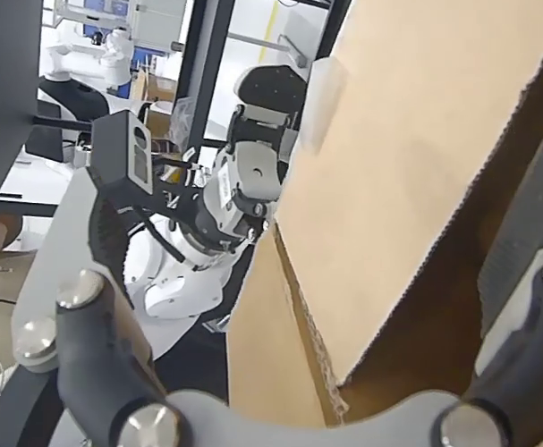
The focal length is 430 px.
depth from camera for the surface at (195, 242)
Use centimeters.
38

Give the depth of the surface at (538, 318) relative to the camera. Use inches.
3

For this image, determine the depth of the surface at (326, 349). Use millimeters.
231

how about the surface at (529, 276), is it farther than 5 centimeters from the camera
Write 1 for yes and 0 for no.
1

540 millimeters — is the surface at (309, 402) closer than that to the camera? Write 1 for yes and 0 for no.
1

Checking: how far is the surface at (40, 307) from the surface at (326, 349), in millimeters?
163

